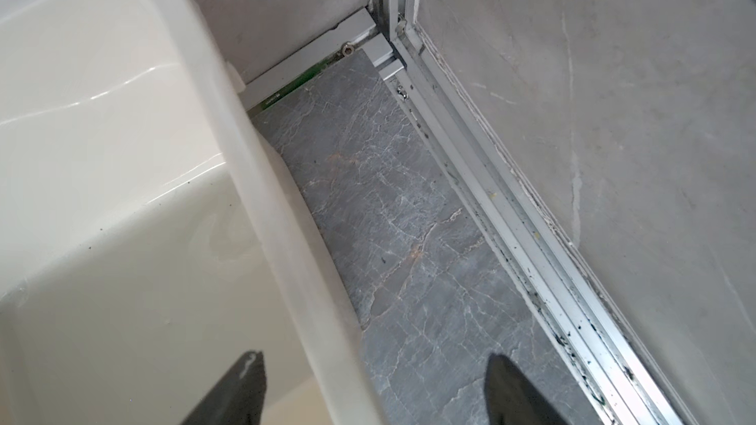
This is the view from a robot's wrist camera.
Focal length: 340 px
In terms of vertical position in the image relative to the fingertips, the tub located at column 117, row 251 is further up.
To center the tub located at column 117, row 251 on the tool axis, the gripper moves 8.5 in to the left and 3.5 in down.
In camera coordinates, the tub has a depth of 11.0 in.
